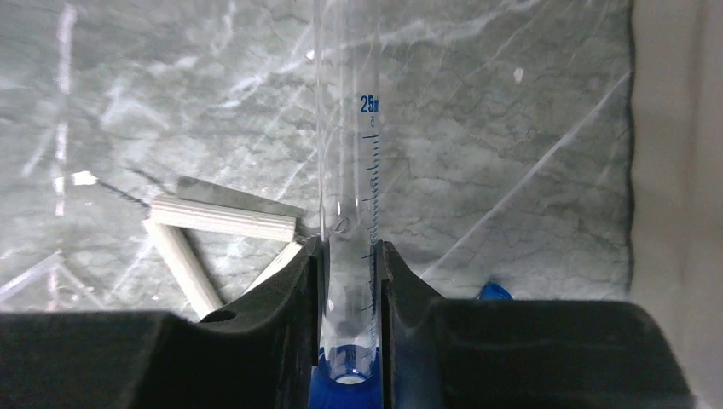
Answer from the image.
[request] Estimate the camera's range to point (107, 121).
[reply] Approx. 14.2 centimeters
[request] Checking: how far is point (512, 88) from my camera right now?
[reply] Approx. 14.3 centimeters
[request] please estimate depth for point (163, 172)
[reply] Approx. 15.0 centimeters
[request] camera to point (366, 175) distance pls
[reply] Approx. 14.2 centimeters
